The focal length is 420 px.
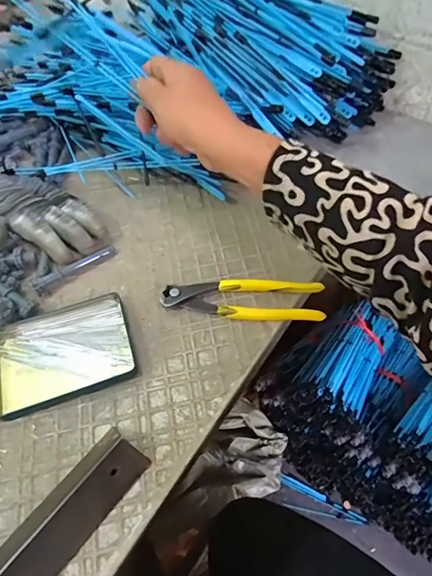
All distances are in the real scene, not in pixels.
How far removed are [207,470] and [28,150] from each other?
2.383 ft

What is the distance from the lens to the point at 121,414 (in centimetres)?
38.3

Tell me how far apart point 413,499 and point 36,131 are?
0.88 metres

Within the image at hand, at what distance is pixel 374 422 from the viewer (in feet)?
2.37

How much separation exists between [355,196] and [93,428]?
29.6 centimetres

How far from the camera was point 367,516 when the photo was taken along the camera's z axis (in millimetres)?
963

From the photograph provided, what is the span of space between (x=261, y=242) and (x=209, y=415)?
20.8cm

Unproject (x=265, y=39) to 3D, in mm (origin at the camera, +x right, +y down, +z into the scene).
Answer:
(62, -304, 519)

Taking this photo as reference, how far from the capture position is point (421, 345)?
0.946ft

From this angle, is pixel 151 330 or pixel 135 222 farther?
pixel 135 222

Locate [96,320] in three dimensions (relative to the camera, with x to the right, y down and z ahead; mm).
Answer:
(-122, 34, 438)

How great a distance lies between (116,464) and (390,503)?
713mm

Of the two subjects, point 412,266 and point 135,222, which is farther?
point 135,222

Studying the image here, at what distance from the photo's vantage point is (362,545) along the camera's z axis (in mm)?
929

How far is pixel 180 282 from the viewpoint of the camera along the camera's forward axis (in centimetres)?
46.1

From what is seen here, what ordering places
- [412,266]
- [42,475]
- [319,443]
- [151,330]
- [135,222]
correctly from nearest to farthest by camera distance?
[412,266], [42,475], [151,330], [135,222], [319,443]

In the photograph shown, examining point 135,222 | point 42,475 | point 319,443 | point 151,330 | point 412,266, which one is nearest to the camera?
point 412,266

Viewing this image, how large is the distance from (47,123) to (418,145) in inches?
20.04

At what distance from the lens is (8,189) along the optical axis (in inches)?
20.56

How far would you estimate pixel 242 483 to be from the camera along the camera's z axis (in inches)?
35.51

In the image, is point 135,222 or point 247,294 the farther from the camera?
point 135,222

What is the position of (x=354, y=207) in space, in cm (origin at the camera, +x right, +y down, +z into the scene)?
(10.2, -5.9, 30.1)

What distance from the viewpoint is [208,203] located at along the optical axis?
20.57 inches
